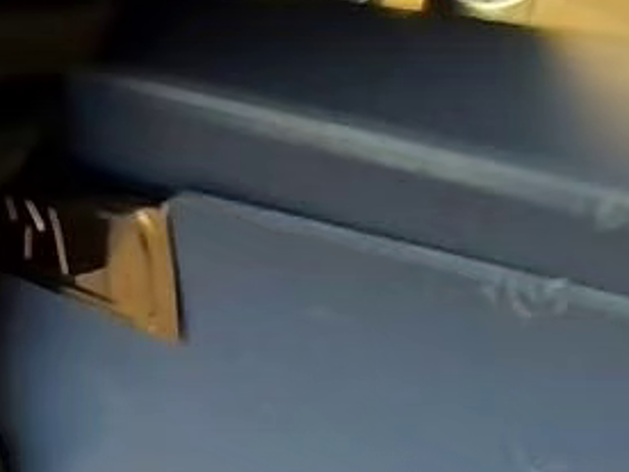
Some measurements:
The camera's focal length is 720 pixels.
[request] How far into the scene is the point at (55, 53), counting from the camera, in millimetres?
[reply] 70 mm
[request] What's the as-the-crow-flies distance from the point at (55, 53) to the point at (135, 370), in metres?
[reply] 0.038 m
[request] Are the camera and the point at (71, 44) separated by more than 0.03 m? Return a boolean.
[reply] true
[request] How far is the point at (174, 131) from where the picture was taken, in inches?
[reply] 3.0 in
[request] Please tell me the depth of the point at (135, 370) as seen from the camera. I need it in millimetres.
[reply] 86 mm
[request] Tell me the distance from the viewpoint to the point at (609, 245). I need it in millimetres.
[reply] 73 mm
